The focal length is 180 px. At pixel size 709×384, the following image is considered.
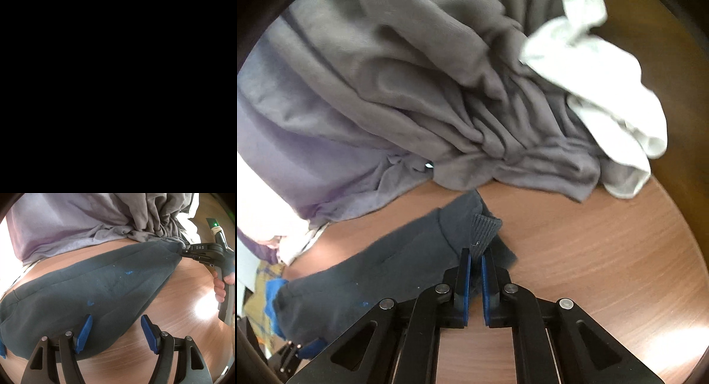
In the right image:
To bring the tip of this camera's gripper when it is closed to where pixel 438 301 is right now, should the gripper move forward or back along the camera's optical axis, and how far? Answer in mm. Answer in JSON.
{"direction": "back", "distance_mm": 63}

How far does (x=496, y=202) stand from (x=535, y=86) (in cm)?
13.8

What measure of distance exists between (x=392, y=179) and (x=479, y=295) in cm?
27.1

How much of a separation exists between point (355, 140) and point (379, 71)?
0.15 m

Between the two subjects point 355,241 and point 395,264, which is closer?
point 395,264

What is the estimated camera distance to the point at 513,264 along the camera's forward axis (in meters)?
0.16

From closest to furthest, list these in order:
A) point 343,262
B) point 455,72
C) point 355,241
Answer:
point 455,72
point 343,262
point 355,241

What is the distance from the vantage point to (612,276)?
111mm

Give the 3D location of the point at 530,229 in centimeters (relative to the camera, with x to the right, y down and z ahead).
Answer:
(5.6, 2.5, 17.6)

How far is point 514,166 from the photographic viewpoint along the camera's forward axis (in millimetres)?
209

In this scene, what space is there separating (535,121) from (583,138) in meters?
0.05

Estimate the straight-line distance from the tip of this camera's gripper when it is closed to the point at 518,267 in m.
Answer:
0.05

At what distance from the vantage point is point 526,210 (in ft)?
0.63

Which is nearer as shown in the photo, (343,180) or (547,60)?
(547,60)

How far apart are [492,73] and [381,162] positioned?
0.28 meters

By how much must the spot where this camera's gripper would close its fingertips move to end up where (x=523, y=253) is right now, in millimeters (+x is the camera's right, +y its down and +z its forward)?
(45, 10, 34)

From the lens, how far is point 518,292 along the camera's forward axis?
7.2 centimetres

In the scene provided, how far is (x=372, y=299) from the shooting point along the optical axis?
0.16 m

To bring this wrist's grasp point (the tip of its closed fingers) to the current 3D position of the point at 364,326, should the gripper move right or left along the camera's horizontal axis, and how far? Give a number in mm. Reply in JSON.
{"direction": "left", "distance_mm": 43}

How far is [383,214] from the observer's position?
1.006 ft

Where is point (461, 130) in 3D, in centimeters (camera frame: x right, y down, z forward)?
(-1.5, -7.9, 18.5)

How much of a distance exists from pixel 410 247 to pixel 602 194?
0.21 m

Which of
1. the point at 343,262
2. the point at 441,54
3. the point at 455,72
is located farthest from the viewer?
the point at 343,262

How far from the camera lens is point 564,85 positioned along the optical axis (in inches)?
4.74

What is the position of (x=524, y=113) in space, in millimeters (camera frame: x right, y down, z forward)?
(50, -92, 164)

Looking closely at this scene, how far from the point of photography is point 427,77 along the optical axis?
136mm

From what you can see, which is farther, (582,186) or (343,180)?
(343,180)
